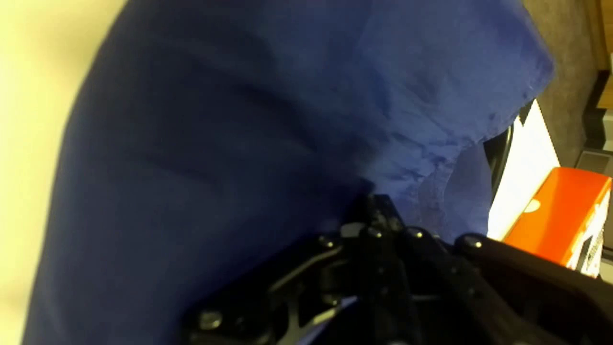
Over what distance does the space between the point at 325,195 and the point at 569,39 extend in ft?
9.961

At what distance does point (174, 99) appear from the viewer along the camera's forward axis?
0.361ft

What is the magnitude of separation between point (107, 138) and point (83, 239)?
0.033 metres

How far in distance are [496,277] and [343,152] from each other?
70 mm

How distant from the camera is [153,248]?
0.114 metres

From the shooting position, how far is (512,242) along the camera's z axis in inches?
14.37

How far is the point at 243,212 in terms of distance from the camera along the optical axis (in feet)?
0.421

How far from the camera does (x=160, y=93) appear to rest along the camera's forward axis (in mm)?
108

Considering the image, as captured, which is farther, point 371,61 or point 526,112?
point 526,112

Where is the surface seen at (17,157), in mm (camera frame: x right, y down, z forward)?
(-84, -5, 102)

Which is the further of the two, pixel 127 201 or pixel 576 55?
pixel 576 55

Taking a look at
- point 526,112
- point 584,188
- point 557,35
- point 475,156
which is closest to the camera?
point 475,156

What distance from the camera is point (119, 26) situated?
106 mm

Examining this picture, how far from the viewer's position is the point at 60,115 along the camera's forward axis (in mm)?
105

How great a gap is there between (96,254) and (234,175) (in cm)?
4.9

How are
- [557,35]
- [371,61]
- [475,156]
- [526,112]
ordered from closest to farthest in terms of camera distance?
[371,61] → [475,156] → [526,112] → [557,35]

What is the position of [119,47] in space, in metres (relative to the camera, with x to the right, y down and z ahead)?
(-0.057, -0.038, 0.106)

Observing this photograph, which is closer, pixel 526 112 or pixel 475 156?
pixel 475 156

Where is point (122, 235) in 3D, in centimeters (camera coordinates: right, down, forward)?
(-5.9, 2.0, 11.1)

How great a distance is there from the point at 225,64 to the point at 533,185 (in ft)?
1.315

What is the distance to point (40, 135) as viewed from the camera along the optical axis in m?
0.104

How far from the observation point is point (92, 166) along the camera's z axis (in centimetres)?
10.7

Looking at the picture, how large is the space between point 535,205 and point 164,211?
1.344 ft
